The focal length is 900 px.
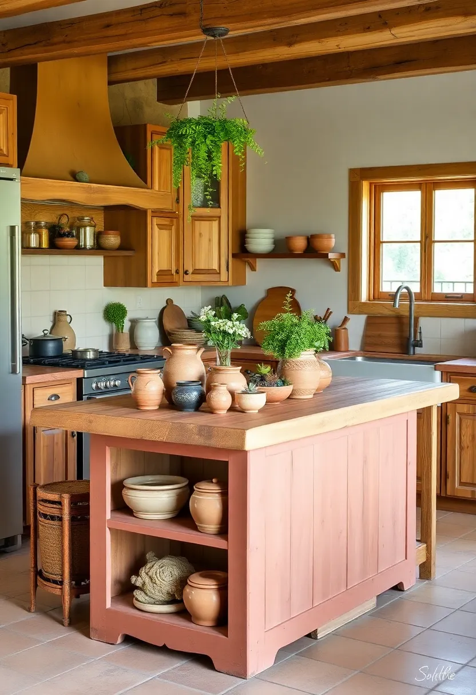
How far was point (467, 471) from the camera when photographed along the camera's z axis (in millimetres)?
5871

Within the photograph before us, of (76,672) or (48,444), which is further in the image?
(48,444)

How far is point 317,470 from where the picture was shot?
148 inches

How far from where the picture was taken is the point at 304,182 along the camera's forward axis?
7074mm

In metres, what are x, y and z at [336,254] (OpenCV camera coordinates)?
(0.75, -0.71, 6.85)

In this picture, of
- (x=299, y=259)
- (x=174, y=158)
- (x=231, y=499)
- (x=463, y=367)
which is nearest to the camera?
(x=231, y=499)

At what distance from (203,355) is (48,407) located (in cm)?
277

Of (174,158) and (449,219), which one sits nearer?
(174,158)

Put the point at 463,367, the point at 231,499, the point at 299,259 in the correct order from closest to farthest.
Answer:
the point at 231,499
the point at 463,367
the point at 299,259

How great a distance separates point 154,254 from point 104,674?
378 centimetres

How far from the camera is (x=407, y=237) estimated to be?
6.84 metres

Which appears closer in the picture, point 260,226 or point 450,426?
point 450,426

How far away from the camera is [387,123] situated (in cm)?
662

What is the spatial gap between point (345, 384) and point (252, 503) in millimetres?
1365

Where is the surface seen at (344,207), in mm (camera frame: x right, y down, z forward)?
(822, -1078, 6914)

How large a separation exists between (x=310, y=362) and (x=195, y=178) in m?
1.25

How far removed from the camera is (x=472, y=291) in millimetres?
6520

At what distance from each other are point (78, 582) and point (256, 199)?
13.4ft

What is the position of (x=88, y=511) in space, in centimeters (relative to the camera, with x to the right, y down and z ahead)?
(-67, 73, 402)

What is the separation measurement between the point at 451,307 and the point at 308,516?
3.22 meters

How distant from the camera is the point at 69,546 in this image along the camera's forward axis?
3.94m

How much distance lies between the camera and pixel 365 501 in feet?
13.4

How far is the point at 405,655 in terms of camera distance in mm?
3607
